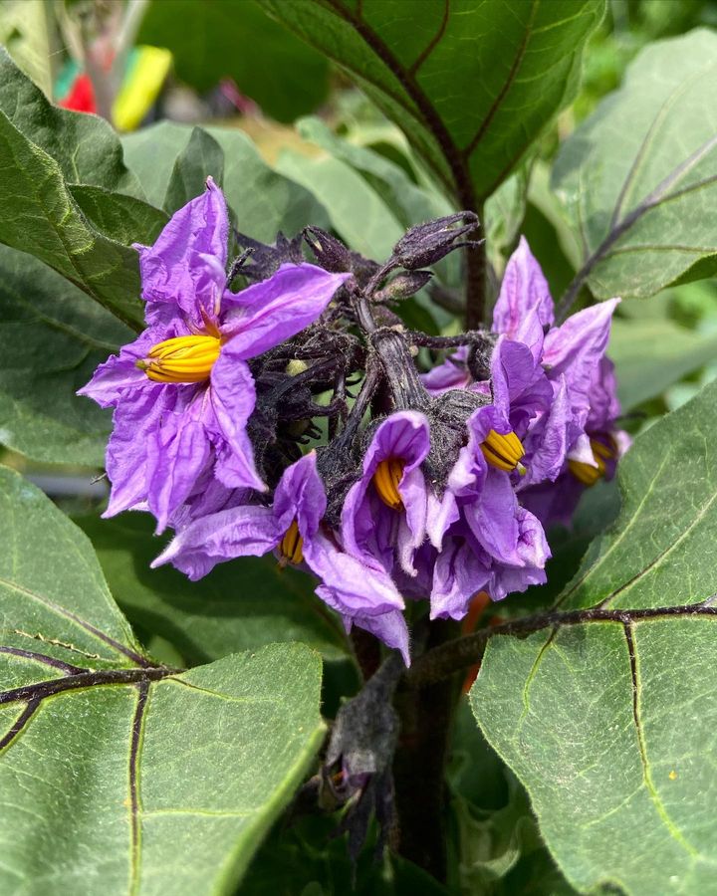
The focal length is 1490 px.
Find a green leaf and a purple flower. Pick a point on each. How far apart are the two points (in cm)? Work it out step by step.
Green leaf: at (211, 599), depth ≈ 29.4 cm
Purple flower: at (195, 363), depth ≈ 22.2 cm
Difference across the image ≈ 4.3 cm
Depth difference = 29.4 − 22.2 = 7.2 cm
Total distance = √(difference across the image² + depth difference²) = √(4.3² + 7.2²) = 8.4 cm
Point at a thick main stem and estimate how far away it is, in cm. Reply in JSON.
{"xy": [423, 766], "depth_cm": 28.5}
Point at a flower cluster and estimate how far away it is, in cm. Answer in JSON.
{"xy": [383, 470], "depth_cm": 22.4}
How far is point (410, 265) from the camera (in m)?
0.239
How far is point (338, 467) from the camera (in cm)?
22.5
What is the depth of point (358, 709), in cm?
24.8
